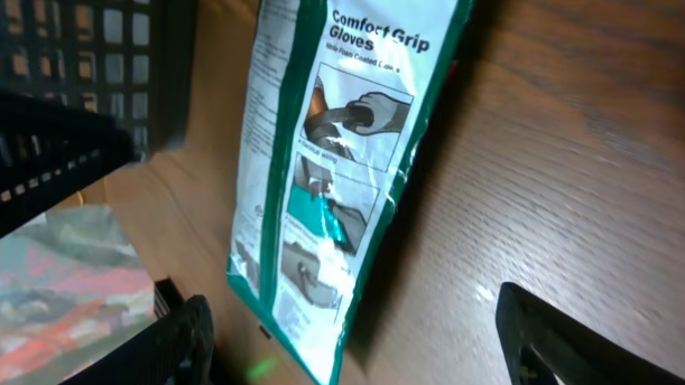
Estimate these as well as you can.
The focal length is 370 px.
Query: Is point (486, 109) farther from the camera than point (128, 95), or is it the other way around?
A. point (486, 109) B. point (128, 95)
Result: B.
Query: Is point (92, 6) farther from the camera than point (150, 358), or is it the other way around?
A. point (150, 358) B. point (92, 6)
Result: B.
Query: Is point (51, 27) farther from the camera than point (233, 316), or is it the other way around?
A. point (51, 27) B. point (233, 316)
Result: B.
